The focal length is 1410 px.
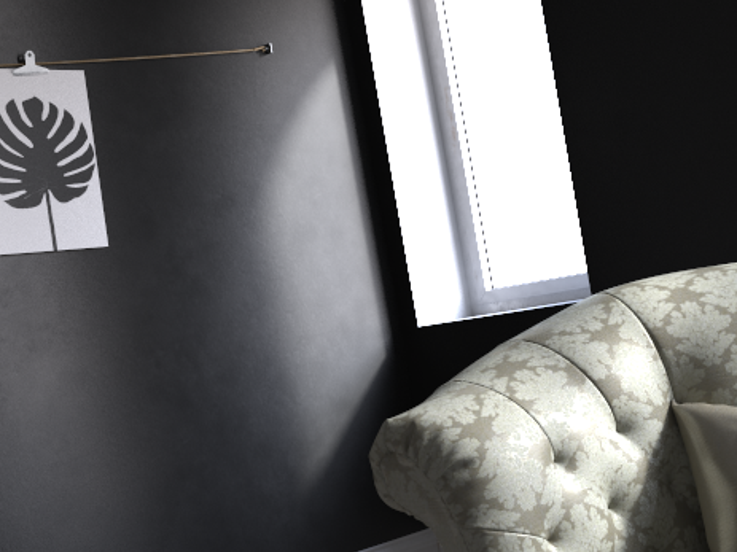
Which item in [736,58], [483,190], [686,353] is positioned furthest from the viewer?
[483,190]

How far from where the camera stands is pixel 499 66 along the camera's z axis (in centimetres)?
529

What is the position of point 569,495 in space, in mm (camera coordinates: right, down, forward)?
(427, 468, 2989)

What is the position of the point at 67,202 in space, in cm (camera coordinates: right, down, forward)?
(-94, -23, 442)

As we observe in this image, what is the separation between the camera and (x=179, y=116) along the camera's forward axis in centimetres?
477

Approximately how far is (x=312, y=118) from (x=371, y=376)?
97 centimetres

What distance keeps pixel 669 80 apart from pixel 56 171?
75.4 inches

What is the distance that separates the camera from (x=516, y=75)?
524 cm

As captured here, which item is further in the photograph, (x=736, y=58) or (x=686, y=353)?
(x=736, y=58)

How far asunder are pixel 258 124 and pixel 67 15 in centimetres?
80

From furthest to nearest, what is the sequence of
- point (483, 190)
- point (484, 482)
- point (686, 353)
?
point (483, 190) → point (686, 353) → point (484, 482)

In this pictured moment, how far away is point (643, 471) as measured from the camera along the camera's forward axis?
3142mm

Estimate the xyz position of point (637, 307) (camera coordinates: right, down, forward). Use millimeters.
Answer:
(636, 76, 3335)

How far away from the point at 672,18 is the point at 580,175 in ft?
1.98

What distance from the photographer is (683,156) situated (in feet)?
14.3

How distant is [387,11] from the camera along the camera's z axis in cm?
538

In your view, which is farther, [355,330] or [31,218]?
[355,330]

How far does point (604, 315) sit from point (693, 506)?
486mm

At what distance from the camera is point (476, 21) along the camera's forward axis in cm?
535

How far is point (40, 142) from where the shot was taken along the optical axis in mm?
4385

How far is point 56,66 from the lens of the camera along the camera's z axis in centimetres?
448

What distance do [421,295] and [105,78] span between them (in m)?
1.45

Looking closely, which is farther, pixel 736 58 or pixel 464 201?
pixel 464 201
